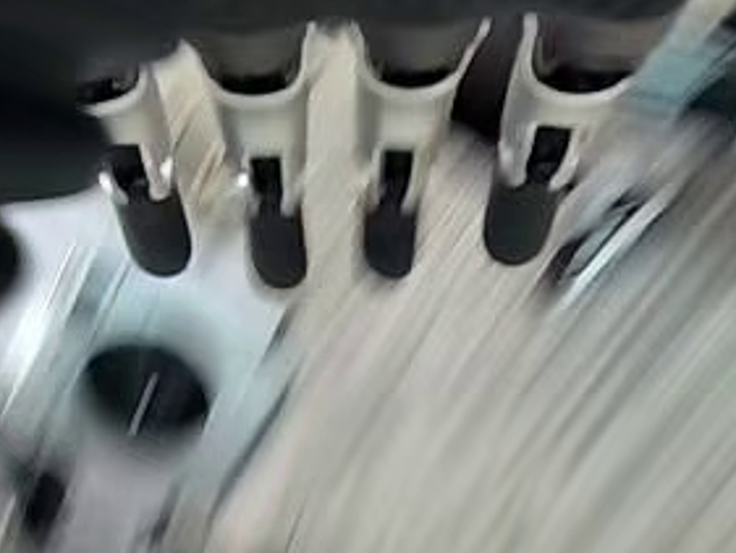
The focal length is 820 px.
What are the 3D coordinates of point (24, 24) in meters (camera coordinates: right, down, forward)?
(-0.022, -0.016, 0.053)

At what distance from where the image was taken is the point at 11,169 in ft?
0.19

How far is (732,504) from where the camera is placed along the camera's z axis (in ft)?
2.57

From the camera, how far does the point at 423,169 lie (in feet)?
0.52

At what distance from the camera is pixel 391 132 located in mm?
145

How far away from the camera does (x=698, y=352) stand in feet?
2.92

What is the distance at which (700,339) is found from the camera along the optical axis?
35.18 inches

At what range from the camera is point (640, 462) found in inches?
33.87

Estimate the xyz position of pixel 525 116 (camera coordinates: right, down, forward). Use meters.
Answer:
(0.024, -0.024, 0.136)

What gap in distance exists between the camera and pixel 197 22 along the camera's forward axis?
64 mm

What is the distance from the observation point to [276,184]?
0.492 ft
